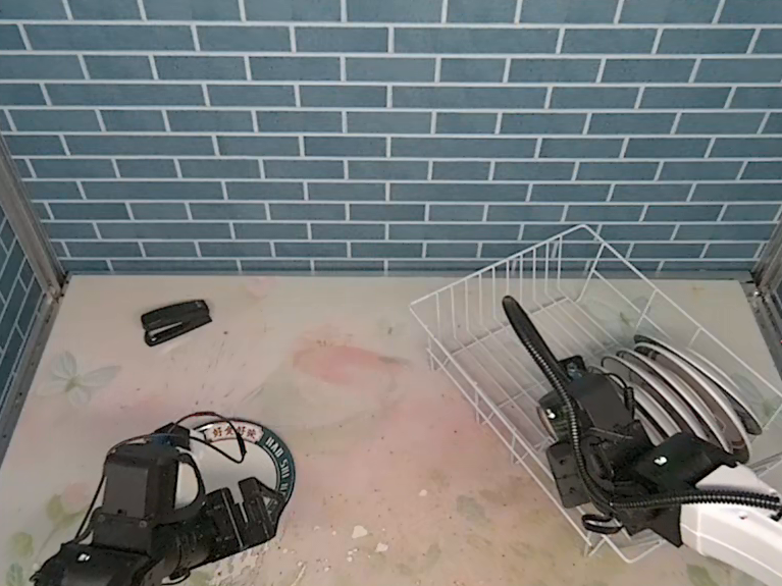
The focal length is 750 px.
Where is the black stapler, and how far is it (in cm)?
(164, 324), 113.5 cm
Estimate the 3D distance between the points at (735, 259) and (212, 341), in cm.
86.9
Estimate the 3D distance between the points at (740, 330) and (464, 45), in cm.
63.4
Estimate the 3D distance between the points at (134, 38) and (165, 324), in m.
0.403
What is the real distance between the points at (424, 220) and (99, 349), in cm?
53.8
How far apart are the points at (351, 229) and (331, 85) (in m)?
0.263
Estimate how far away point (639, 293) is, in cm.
109.8
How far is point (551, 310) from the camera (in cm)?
116.0
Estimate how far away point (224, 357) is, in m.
1.133
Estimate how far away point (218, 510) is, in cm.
74.9
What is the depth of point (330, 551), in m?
0.933
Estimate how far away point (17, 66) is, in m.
0.986
